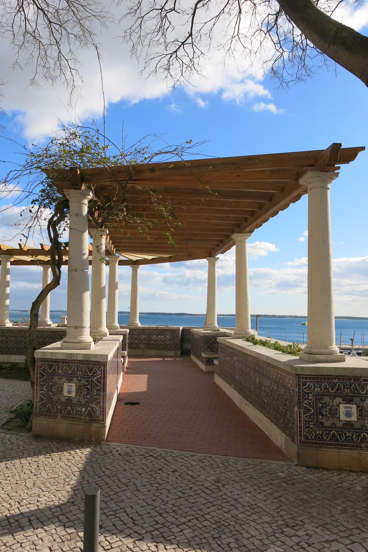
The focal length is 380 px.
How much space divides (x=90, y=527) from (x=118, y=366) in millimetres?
6986

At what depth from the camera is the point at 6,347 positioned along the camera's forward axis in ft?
46.3

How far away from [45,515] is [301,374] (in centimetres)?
329

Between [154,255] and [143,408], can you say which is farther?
[154,255]

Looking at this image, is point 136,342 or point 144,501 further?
point 136,342

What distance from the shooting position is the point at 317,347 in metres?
5.45

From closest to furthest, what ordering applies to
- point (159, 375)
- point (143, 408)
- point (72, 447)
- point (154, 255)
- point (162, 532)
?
point (162, 532)
point (72, 447)
point (143, 408)
point (159, 375)
point (154, 255)

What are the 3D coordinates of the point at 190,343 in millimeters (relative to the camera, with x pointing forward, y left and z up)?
(17453, -290, -3103)

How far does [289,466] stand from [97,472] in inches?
94.8

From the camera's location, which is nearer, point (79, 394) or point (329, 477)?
point (329, 477)

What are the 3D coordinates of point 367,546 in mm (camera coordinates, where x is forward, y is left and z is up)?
(3072, -1494, -2201)

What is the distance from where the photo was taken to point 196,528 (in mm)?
3322

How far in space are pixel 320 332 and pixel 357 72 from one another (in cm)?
336

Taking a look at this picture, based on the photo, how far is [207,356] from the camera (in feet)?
42.3

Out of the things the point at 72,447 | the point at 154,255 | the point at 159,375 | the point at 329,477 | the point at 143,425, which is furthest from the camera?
the point at 154,255

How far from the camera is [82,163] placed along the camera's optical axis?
6.32 meters

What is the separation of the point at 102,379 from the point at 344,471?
11.5 feet

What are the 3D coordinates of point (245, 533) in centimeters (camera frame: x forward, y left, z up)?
(325, -53, -222)

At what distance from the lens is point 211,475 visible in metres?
4.50

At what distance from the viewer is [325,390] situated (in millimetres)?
4895

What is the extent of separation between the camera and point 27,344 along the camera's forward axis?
6875mm

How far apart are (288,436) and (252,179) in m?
4.07

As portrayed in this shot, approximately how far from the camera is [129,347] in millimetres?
17016
